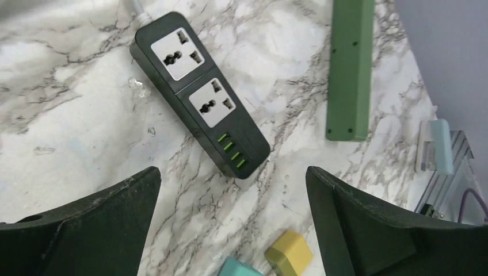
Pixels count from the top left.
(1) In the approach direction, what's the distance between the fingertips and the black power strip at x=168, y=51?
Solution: ~10.5 centimetres.
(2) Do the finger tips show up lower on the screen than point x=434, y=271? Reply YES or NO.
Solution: NO.
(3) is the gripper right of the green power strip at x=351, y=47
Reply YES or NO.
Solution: NO.
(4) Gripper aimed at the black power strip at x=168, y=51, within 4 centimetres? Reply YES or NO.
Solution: NO.
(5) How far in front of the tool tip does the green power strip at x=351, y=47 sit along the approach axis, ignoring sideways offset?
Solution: ~21.5 centimetres.
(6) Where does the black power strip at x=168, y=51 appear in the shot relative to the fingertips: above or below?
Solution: Above.
